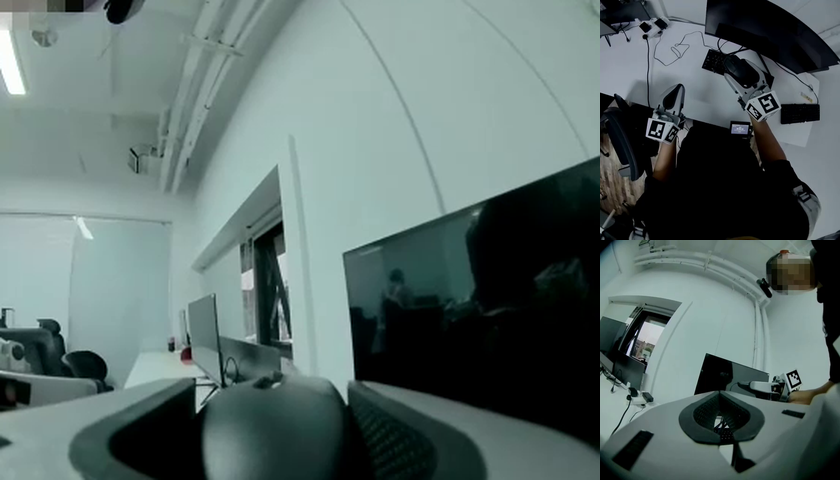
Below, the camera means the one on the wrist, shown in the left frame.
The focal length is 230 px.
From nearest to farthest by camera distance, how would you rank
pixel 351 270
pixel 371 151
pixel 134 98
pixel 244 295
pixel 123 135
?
1. pixel 351 270
2. pixel 371 151
3. pixel 244 295
4. pixel 134 98
5. pixel 123 135

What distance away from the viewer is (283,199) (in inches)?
37.28

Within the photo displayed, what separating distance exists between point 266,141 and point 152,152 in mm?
2091

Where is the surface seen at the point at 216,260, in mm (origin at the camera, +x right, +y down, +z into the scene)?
(-858, 201, 2247)

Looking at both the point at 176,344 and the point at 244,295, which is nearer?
the point at 244,295

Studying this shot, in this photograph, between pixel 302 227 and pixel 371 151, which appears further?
pixel 302 227

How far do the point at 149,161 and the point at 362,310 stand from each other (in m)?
3.072

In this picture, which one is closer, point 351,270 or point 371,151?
point 351,270

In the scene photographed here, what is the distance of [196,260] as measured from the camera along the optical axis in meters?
2.364

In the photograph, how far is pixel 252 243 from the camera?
164.0 centimetres

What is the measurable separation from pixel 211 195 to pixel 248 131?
0.853 meters

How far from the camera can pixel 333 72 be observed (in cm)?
79.9

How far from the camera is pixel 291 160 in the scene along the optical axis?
939 mm

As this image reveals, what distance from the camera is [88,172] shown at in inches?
85.95

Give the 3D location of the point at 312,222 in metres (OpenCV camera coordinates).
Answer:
(0.043, -0.063, 0.819)

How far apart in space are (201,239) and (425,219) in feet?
7.280

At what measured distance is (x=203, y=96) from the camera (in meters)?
1.604

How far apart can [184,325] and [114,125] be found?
2.941m

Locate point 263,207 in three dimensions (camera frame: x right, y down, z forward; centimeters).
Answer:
(-22.5, -20.6, 141.5)

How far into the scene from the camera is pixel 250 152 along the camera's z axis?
1.378 meters

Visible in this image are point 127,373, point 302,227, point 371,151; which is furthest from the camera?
point 127,373

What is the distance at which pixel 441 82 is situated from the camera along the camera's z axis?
1.532 feet

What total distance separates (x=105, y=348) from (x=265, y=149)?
101.25 inches
